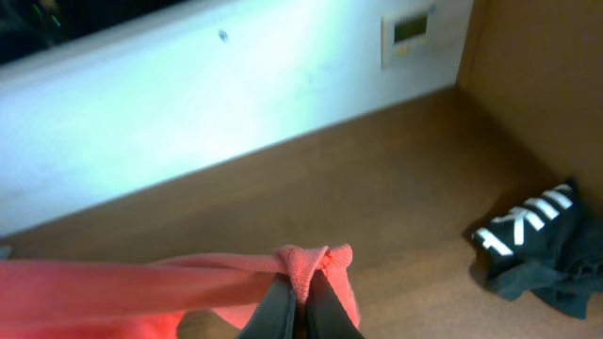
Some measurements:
- Estimate how far from the lens pixel x=438, y=29 is.
- 73.0cm
- I want to know how far pixel x=395, y=124 is from pixel x=405, y=162.
- 13.4cm
- What's the depth to pixel x=568, y=63?
- 54.5cm
- Find the real distance, not the image one, between pixel x=438, y=29 and pixel x=568, y=63.
- 27.9cm
- distance from camera to pixel x=395, y=124?
- 82.5cm
- Camera distance of pixel x=351, y=220?
- 67.4cm
- what depth is pixel x=410, y=65 at
- 79.0cm
- Pixel x=212, y=109 closer than 30cm to the lens? True or false?
- false
